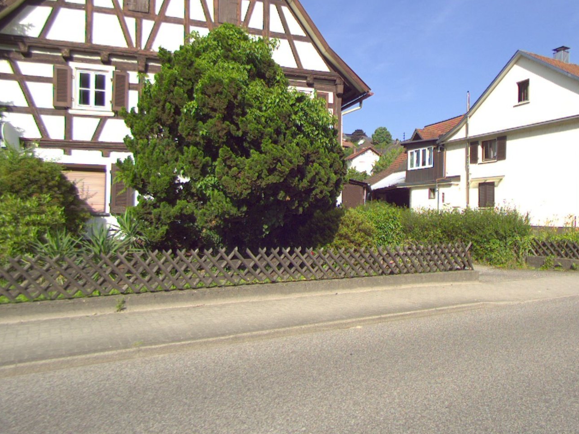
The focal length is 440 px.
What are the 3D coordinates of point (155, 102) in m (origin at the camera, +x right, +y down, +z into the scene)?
(-2.10, -1.75, 7.08)

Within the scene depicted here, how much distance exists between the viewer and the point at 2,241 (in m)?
7.36

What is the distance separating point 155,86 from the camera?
7.07 metres

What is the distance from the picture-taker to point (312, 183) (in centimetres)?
740

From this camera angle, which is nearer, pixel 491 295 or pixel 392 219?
pixel 491 295

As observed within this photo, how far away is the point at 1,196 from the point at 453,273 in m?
8.62

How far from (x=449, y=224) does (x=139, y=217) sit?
34.3 feet

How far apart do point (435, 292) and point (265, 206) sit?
322 centimetres

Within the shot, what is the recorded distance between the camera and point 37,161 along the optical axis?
30.0ft

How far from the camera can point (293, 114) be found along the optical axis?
747 cm

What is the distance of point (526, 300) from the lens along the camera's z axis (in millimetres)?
7139

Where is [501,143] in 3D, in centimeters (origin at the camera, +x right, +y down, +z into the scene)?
(1102, -366, 2245)

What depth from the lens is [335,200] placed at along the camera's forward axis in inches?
372

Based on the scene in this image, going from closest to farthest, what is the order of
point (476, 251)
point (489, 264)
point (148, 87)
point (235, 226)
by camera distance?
point (148, 87) → point (235, 226) → point (489, 264) → point (476, 251)

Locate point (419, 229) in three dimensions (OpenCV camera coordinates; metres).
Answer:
(4.85, 0.44, 16.37)

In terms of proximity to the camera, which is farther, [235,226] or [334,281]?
[235,226]

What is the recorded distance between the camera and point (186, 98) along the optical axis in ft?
22.8

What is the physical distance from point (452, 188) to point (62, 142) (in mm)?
20908

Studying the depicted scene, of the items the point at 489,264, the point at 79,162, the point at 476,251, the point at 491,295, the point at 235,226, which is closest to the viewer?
the point at 491,295

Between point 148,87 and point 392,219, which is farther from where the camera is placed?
point 392,219

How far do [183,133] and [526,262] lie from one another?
984 cm

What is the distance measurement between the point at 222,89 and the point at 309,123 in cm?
170

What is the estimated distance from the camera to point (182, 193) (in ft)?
27.7
